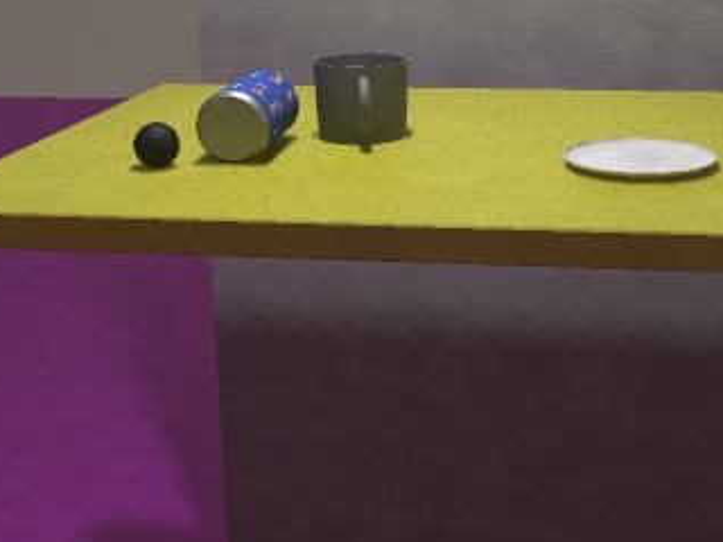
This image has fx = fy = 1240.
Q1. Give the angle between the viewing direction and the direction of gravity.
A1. 72°.

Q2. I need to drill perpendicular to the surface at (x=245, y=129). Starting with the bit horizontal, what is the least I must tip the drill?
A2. 0°.

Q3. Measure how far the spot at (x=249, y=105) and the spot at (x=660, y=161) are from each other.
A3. 36 cm.

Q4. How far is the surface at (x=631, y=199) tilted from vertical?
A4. 90°.

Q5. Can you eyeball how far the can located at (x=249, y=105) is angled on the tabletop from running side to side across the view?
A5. 79°.

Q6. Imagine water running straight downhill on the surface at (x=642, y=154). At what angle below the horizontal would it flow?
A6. 2°.

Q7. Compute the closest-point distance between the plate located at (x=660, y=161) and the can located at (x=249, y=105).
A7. 26 cm.

